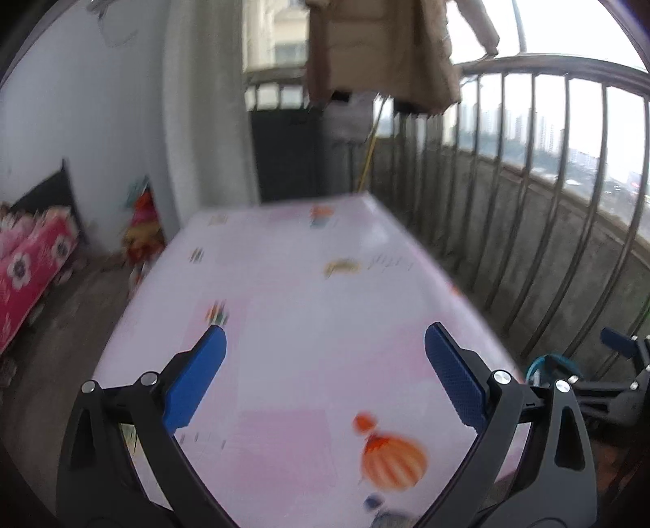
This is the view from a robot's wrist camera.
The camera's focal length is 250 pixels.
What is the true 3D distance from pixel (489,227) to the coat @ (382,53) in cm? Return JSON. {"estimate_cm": 80.0}
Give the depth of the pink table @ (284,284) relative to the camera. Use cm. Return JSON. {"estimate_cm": 40.5}
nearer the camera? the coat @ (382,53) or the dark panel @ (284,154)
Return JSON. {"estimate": "coat"}
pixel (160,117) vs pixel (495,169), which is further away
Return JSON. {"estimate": "pixel (495,169)"}
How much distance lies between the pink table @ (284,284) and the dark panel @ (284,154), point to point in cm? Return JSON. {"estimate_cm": 75.8}
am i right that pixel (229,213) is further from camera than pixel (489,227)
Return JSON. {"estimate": false}
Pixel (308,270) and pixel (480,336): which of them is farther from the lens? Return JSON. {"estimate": "pixel (308,270)"}
